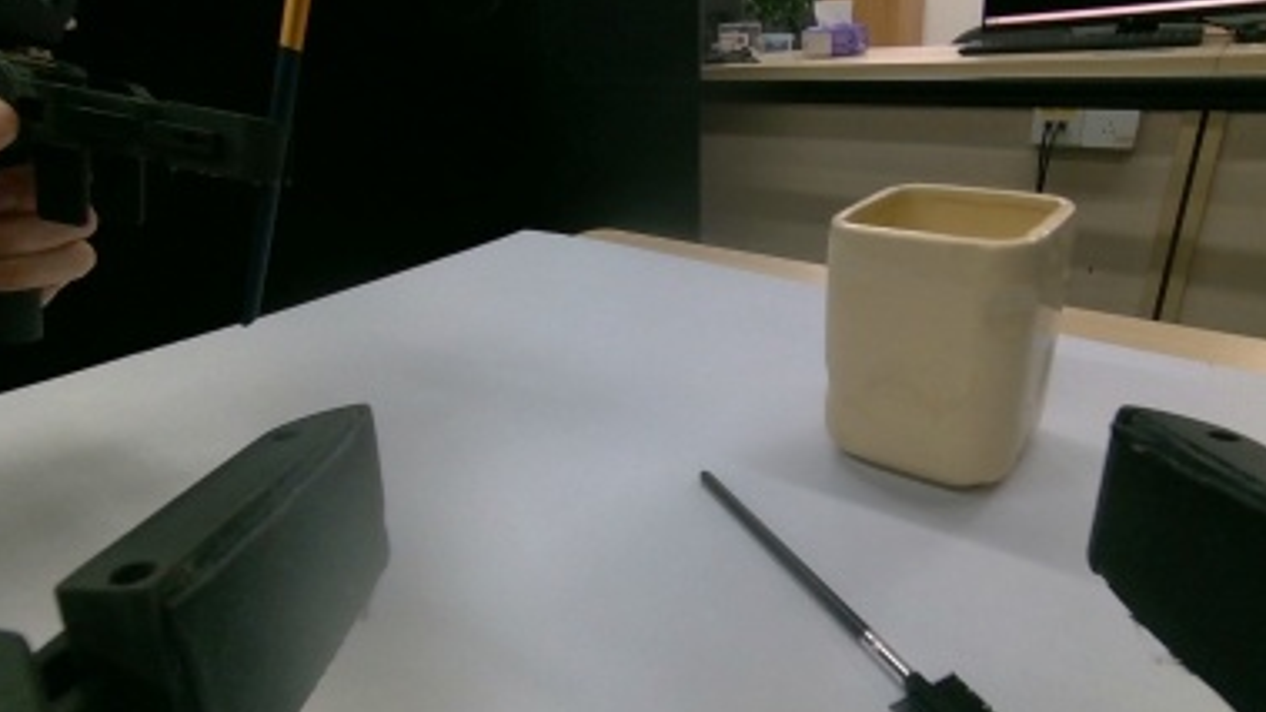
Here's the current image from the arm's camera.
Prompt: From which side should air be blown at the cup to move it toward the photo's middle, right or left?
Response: Right

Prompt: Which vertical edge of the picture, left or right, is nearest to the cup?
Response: Right

